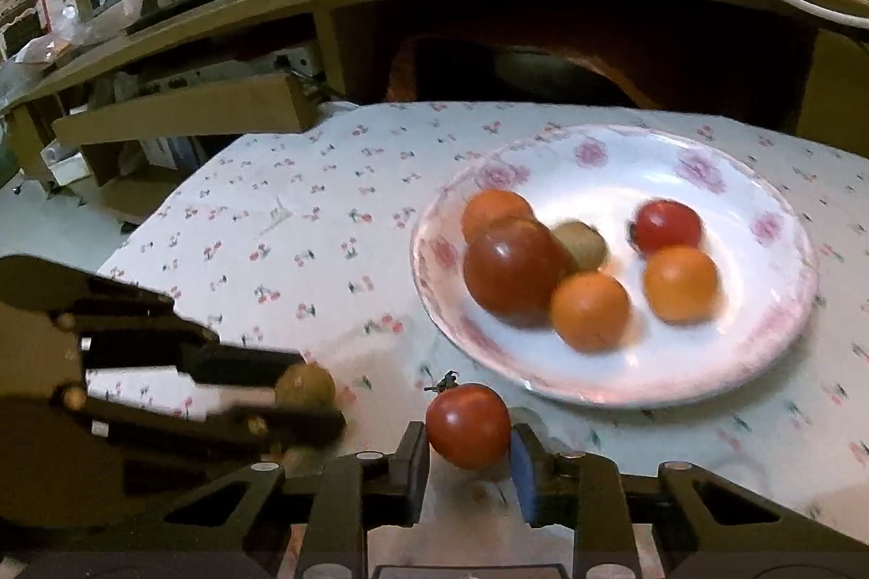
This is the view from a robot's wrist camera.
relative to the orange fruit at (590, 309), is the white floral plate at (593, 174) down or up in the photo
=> up
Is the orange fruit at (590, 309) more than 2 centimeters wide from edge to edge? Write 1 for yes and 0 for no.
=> 1
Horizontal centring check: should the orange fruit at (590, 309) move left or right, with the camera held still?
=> left
